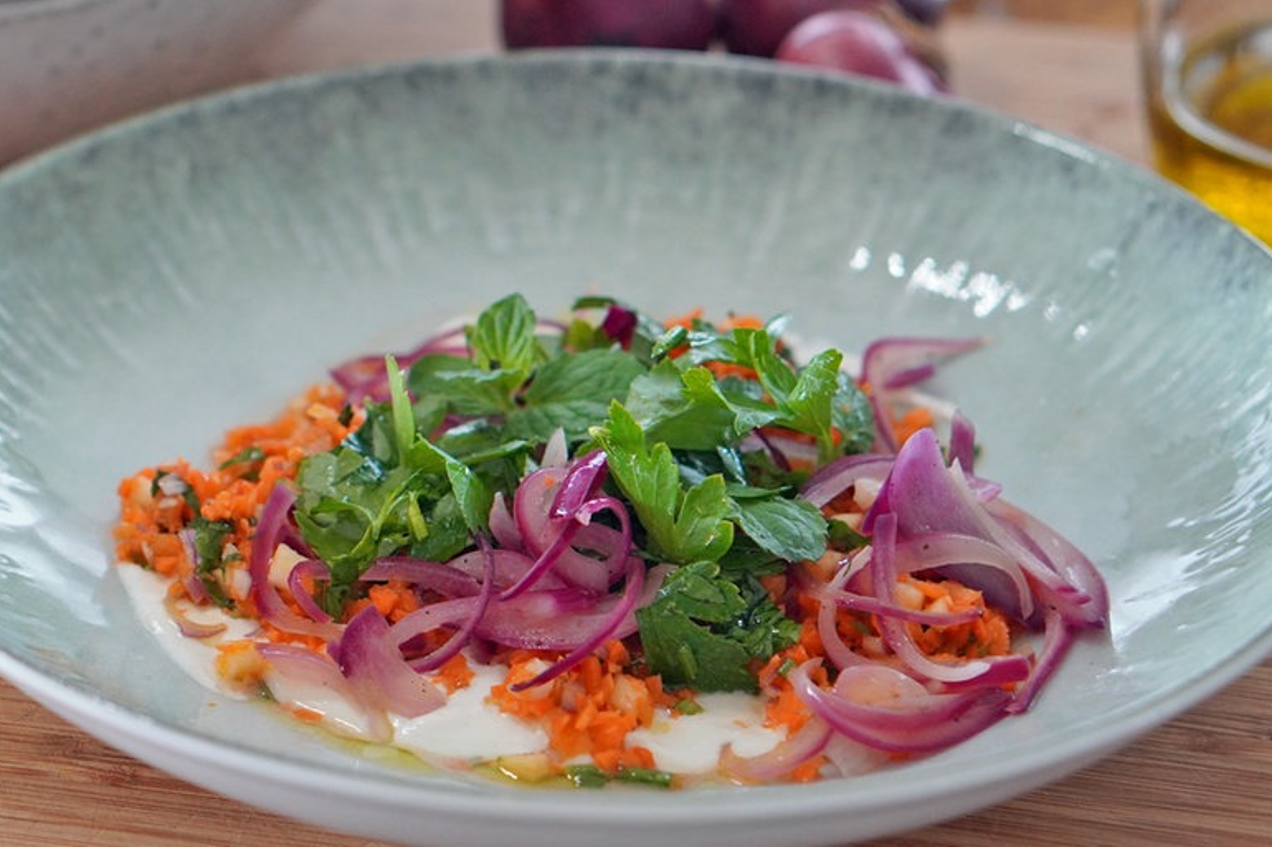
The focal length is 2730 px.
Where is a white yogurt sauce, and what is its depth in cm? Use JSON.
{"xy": [461, 707], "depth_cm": 47.0}
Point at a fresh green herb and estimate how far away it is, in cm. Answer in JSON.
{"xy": [645, 444], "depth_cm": 48.1}
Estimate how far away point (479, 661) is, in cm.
48.1
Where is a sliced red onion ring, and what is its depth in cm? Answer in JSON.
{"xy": [899, 710], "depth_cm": 45.5}
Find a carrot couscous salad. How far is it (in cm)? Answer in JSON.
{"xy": [615, 557], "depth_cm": 47.9}
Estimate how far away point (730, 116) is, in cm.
62.9
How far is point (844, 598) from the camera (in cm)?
47.4
